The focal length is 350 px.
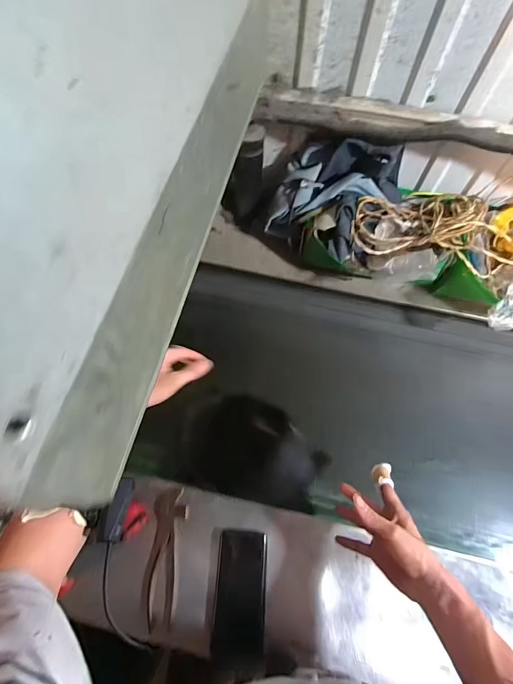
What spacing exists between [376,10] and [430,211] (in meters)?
0.375

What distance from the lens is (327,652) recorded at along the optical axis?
0.535 metres

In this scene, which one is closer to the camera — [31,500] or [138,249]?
[31,500]

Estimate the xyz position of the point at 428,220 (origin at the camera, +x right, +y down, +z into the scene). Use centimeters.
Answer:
(37.5, -26.6, 76.0)

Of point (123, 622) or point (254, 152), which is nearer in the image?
point (123, 622)

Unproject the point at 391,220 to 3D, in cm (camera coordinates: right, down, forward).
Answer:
(29.8, -27.0, 77.2)

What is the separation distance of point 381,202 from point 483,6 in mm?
318

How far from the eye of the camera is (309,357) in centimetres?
74.7

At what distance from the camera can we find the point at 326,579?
58.1 centimetres

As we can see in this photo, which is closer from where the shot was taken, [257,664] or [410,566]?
[410,566]

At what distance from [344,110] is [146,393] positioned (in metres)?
0.644

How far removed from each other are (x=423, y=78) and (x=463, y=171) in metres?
0.231

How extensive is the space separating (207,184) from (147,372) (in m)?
0.198

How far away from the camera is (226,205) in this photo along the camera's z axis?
0.873 m

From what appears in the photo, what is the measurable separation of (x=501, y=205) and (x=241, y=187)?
59.0 cm

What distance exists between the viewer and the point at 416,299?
84.0 cm

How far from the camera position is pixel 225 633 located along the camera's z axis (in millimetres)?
533

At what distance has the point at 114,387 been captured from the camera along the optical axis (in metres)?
0.242

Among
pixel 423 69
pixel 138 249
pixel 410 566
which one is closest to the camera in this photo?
pixel 138 249

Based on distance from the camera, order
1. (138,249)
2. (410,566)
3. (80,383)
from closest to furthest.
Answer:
(80,383), (138,249), (410,566)

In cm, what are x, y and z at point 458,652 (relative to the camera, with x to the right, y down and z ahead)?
(22.6, 34.7, 39.0)

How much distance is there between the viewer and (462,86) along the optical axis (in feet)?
2.000

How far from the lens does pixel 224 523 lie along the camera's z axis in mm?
598
